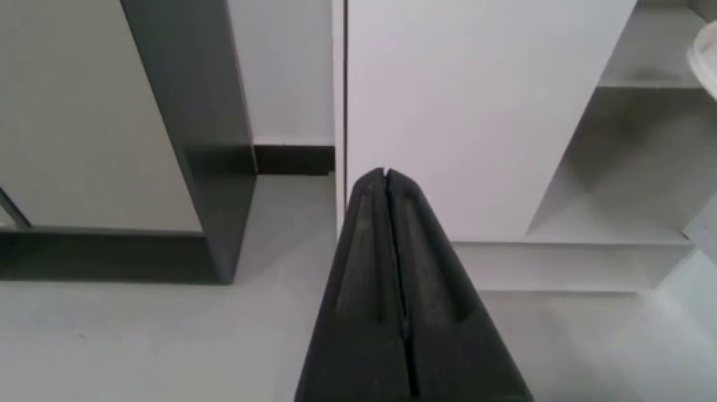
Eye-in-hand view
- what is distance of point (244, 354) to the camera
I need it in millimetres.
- around 630 millimetres
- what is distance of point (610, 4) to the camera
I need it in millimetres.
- around 368 millimetres
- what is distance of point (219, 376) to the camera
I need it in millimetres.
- around 609 millimetres
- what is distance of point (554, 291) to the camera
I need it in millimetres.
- around 712 millimetres
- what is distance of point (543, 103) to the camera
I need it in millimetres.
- around 440 millimetres
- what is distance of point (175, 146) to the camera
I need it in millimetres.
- around 488 millimetres
